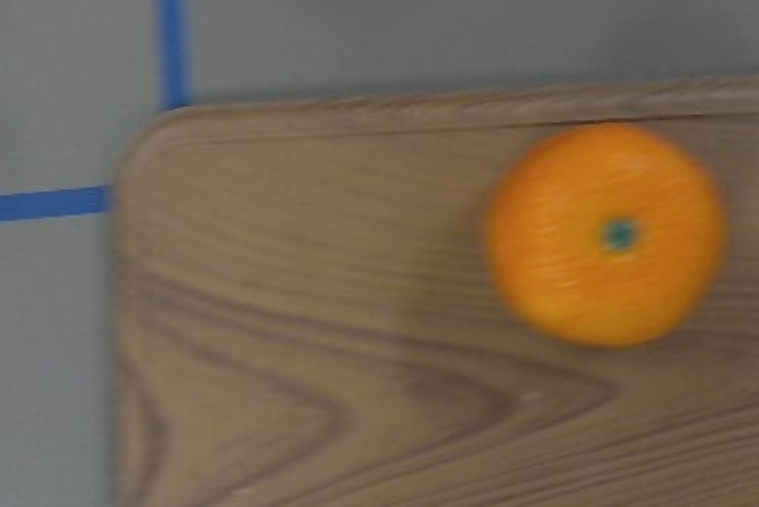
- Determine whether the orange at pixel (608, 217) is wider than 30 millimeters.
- yes
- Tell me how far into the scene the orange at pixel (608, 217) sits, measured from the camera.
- About 257 millimeters from the camera.
